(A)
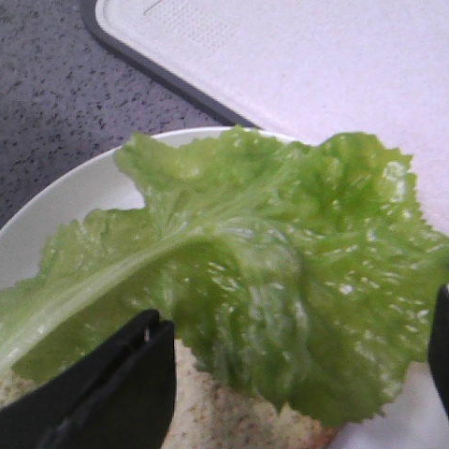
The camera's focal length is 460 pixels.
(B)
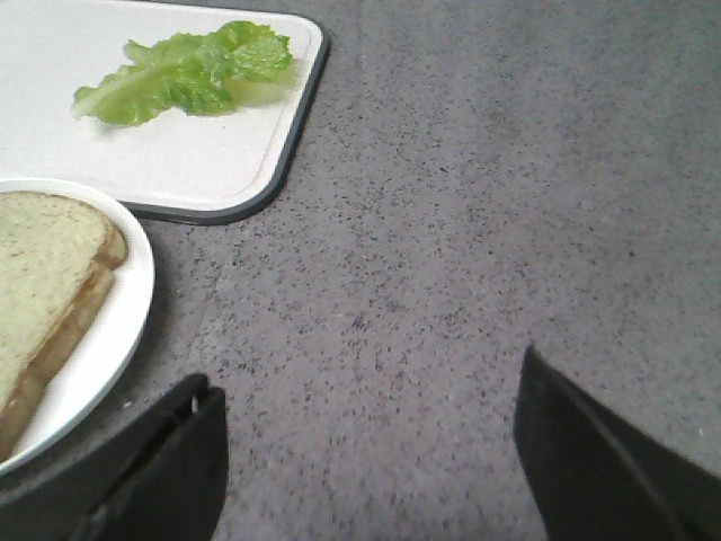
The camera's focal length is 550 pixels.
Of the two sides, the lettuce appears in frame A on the right.
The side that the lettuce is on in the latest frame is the left.
